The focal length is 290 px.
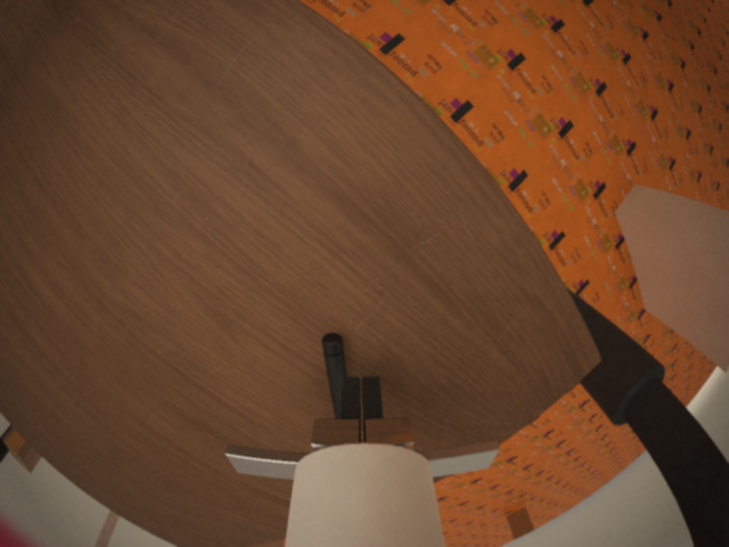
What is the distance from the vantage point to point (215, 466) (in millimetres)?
221

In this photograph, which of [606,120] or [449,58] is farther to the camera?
[606,120]

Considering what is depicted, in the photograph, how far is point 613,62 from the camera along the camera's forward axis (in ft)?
2.017

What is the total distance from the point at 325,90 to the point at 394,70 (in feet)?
2.415

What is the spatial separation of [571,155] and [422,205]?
0.990 m

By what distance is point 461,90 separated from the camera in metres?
0.695

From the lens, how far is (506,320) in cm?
16.8

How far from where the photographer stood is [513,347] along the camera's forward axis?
17.7cm

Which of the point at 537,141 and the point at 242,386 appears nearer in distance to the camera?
the point at 242,386

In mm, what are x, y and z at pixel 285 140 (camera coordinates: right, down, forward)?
(-37, -62, 124)

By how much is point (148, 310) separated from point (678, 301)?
5.036 feet

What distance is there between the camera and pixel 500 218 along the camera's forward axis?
14.3 centimetres

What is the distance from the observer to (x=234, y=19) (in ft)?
0.319

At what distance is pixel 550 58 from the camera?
639 millimetres

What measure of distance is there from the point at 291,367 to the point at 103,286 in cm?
14.6

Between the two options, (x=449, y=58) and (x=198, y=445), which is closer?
(x=198, y=445)

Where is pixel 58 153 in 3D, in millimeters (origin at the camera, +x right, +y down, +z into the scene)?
(-208, -82, 108)
